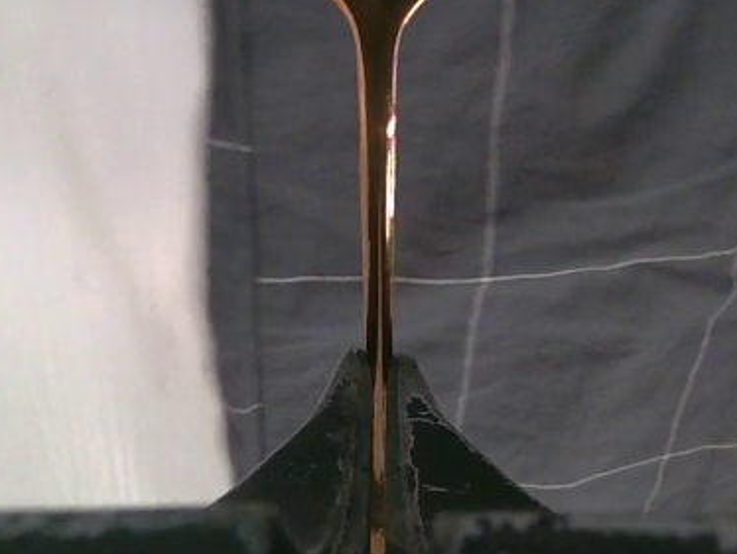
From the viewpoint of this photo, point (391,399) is 5 in away.
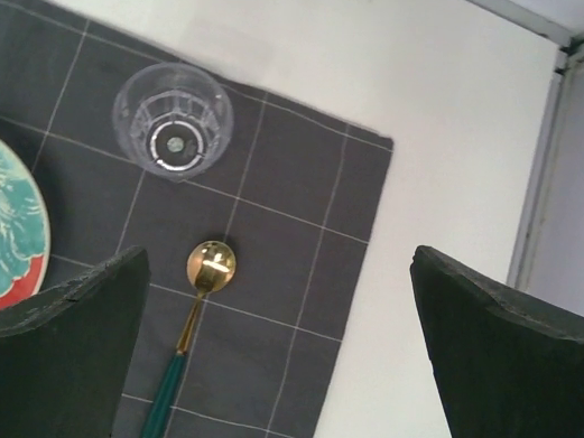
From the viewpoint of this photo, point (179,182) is 15 in away.
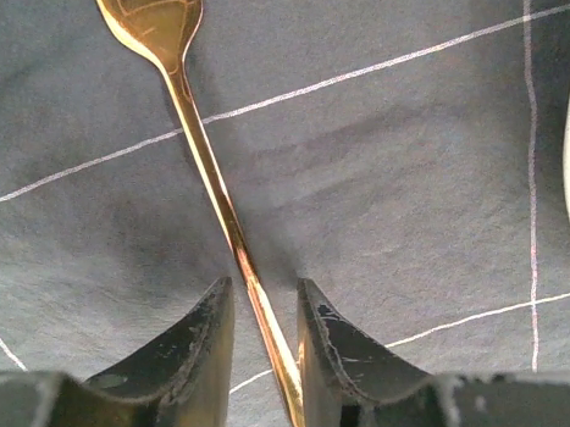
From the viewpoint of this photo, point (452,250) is 6 in away.
